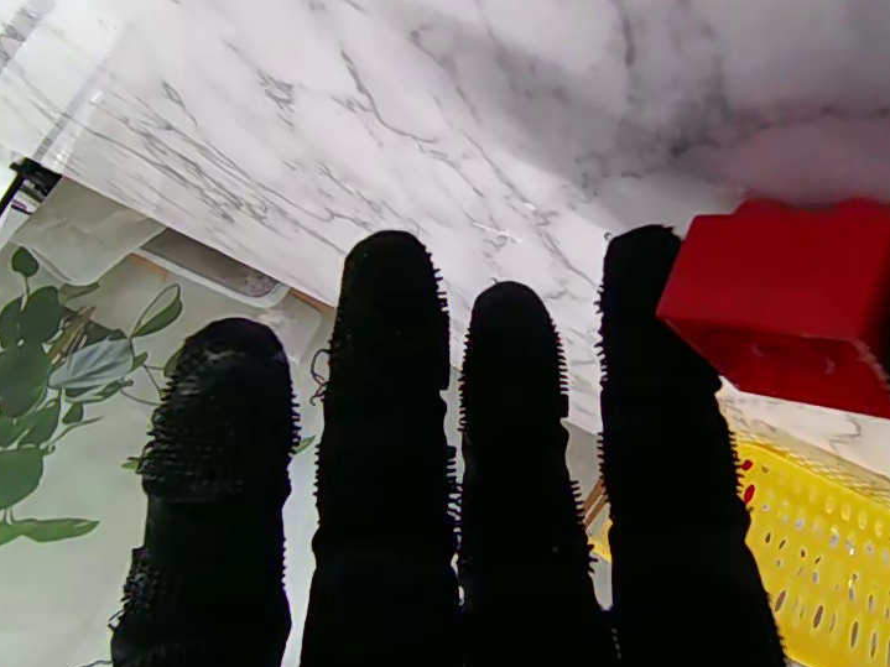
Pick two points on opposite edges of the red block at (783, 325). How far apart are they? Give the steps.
Real span ≈ 2.9 cm
Edges: (778, 397), (792, 208)
Span in pixels = sqrt((792 - 778)^2 + (397 - 208)^2) = 190 px
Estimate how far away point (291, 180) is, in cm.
24.0
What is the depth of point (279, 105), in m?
0.17
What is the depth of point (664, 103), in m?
0.10
